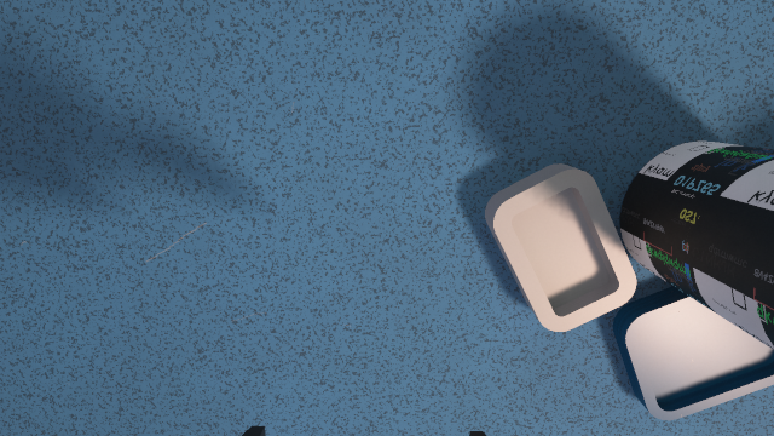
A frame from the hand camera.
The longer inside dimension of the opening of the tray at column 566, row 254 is 6.3 cm.
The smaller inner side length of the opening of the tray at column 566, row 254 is 3.6 cm.
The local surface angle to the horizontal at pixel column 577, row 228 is 0°.
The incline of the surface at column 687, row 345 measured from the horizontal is 0°.
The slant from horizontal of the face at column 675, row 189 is 90°.
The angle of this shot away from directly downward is 15°.
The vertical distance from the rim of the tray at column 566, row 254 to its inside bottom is 1.0 cm.
